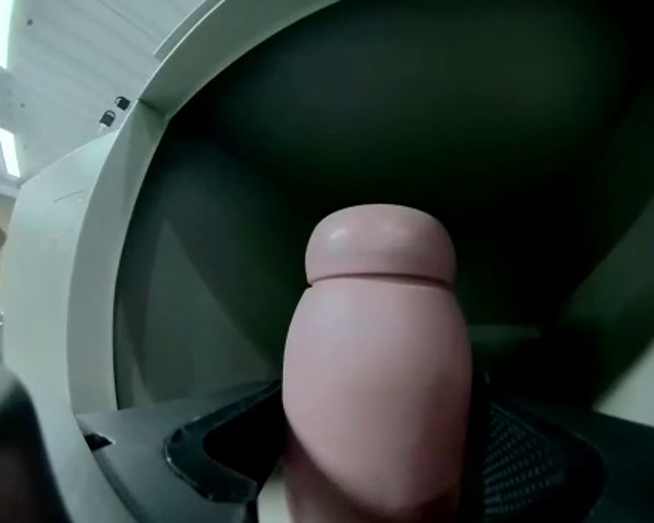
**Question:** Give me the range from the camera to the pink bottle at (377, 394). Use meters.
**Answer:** I'd estimate 0.054 m.

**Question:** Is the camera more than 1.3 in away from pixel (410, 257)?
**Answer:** Yes.

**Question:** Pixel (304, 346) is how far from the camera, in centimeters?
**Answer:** About 6.9 cm.

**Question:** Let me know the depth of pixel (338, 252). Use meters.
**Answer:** Maybe 0.071 m.

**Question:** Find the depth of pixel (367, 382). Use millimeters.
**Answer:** Looks like 55 mm.

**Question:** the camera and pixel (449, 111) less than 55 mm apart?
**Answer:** No.

